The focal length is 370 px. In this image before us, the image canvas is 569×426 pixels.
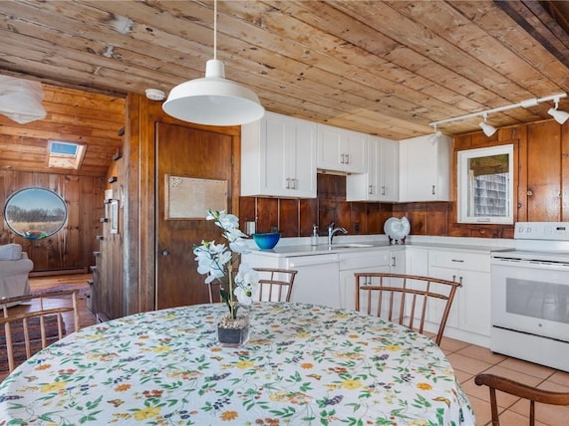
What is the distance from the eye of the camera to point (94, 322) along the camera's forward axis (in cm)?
405

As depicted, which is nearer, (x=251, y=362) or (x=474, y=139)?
(x=251, y=362)

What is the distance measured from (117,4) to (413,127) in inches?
117

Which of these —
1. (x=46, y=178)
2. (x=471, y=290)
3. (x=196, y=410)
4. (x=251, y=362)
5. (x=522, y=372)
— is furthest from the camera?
(x=46, y=178)

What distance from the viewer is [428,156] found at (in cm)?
405

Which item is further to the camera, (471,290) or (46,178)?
(46,178)

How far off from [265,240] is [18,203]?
20.3ft

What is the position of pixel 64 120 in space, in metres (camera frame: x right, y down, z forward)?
(-2.91, -1.22, 4.92)

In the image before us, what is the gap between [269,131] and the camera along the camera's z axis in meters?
3.25

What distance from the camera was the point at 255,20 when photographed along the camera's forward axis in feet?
5.76

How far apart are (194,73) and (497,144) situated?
10.1 feet

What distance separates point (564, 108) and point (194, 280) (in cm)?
339

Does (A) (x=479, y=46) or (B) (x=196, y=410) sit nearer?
(B) (x=196, y=410)

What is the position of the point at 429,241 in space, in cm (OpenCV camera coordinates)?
(169, 33, 429)

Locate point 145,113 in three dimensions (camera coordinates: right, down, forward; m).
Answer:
(-1.07, -0.76, 2.87)

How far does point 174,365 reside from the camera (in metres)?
1.09

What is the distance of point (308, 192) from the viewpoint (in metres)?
3.51

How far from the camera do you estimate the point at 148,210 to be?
2.85 meters

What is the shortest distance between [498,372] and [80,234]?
765cm

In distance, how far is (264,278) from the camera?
122 inches

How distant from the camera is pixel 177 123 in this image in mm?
3000

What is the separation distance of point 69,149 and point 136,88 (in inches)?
191

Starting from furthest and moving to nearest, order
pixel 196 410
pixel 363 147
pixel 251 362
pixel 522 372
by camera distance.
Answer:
pixel 363 147
pixel 522 372
pixel 251 362
pixel 196 410
